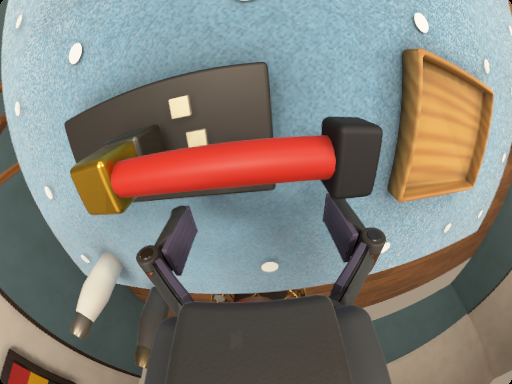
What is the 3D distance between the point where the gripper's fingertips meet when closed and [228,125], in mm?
70

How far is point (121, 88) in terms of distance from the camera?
5.61 inches

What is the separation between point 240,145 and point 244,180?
1.6 cm

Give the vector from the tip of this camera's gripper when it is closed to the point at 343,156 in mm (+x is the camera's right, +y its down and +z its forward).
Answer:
(36, -30, -60)

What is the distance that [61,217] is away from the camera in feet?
0.753

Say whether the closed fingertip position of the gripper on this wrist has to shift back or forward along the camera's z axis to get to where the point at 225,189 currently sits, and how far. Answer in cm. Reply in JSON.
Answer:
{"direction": "forward", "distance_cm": 3.4}

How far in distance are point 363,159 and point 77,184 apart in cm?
15.5

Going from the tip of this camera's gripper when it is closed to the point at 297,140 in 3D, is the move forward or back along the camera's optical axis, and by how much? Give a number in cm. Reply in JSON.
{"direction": "back", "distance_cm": 5.4}

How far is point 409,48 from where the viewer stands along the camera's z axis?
0.390 feet

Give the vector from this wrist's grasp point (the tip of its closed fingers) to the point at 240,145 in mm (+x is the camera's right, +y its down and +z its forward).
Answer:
(-8, -35, -54)

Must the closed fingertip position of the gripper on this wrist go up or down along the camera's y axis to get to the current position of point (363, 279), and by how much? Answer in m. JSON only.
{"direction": "down", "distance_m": 0.027}

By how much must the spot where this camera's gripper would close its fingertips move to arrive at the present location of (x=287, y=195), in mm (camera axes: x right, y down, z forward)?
(34, -11, 77)

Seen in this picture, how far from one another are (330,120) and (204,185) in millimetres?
66

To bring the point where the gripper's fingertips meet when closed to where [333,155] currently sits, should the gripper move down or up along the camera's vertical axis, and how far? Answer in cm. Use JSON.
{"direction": "up", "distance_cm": 3.1}

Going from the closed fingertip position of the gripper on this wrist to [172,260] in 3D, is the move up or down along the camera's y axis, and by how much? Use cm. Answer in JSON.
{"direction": "down", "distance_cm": 2.4}

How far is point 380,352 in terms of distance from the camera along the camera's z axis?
0.104ft

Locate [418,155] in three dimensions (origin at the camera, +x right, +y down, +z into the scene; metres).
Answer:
(0.208, -0.047, 0.180)

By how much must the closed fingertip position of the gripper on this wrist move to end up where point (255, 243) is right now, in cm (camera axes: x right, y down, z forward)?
(-0.2, 5.4, 11.5)

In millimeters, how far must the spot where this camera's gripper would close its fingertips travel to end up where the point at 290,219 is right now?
105

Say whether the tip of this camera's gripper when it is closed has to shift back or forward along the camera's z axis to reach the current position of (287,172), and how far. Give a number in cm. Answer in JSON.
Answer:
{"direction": "back", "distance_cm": 5.4}
